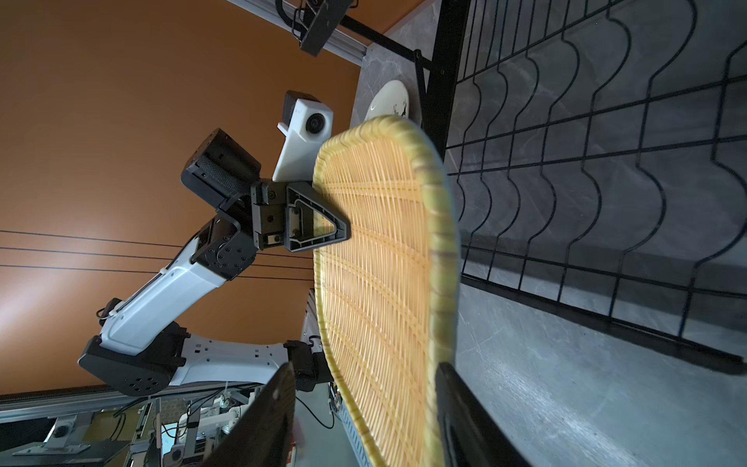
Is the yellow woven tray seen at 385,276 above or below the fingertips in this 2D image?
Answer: Above
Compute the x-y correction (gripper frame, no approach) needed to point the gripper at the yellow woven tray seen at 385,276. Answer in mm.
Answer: Right 12 mm; down 21 mm
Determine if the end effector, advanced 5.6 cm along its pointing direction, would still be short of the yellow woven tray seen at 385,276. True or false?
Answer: True
